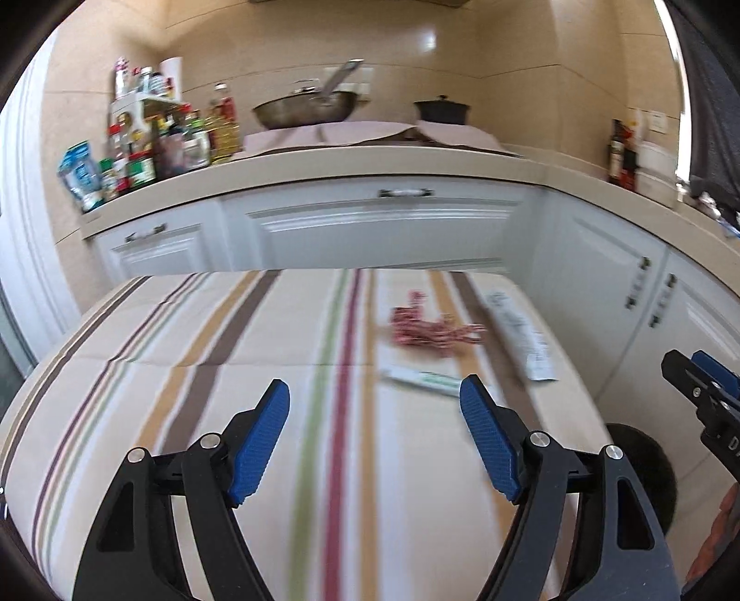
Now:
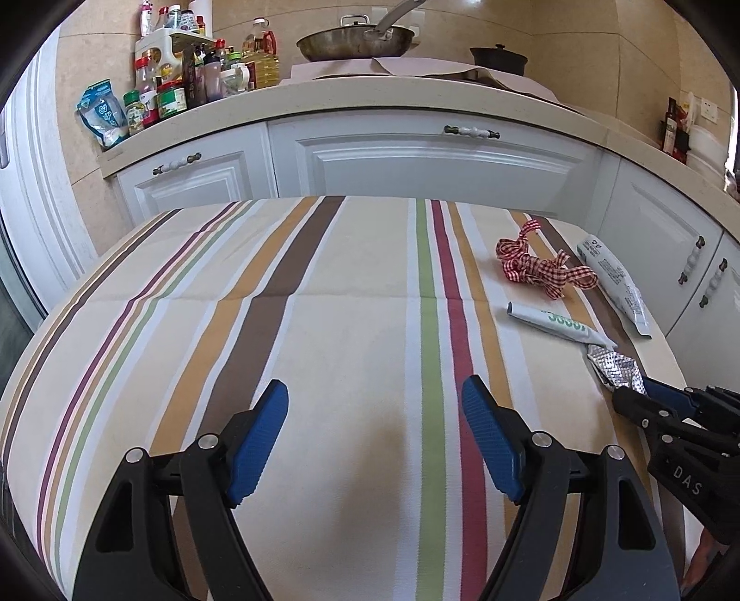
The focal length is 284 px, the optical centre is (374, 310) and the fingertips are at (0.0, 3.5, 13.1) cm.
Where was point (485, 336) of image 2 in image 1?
[366, 397]
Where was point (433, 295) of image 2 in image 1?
[330, 362]
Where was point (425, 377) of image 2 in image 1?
[310, 429]
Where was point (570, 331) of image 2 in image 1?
[445, 388]
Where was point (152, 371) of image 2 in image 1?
[125, 421]
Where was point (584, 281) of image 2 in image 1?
[473, 338]
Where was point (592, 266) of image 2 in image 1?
[493, 319]
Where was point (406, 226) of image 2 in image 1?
[324, 298]
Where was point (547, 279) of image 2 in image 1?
[432, 340]
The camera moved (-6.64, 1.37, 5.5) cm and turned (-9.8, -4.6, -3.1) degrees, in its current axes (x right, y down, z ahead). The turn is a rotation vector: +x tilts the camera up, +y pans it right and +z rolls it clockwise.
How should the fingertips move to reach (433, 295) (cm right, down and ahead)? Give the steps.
In image 1: (330, 362)
Lens distortion: small
Without the rotation = (330, 362) rotated by (9.8, 4.6, 3.1) degrees = (352, 311)
Parallax in x = 352 − 433 = -81 px
Pixels from centre = 352 − 374 = -22 px
Depth = (focal length × move right − pixels from centre × move ahead) / parallax = (284 × (-6.64) − (-22) × 5.5) / (-81) = (-1885.76 − (-121)) / (-81) = -1764.76 / (-81) = 21.8 cm
Right of the camera ≈ 4.7 cm
Down from the camera ≈ -1.2 cm
Offset = (right, down, depth) − fingertips = (4.7, -1.2, 21.8) − (0.0, 3.5, 13.1) = (4.7, -4.7, 8.7) cm
If I closed now, would that point be between the fingertips? no
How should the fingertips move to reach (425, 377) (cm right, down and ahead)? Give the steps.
In image 1: (310, 429)
Lens distortion: too large to triangulate
Depth ≈ 16.0 cm
Right of the camera ≈ 3.0 cm
Down from the camera ≈ 3.9 cm
Offset = (right, down, depth) − fingertips = (3.0, 3.9, 16.0) − (0.0, 3.5, 13.1) = (3.0, 0.4, 2.9) cm
If I closed now, would that point be between the fingertips? no
